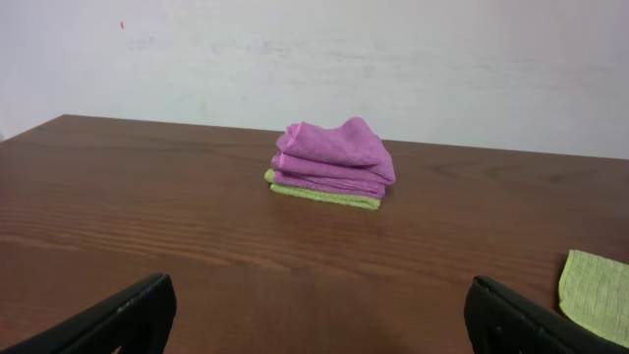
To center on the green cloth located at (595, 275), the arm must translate right.
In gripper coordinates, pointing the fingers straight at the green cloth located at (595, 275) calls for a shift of 11.4 inches right and 6.4 inches down.
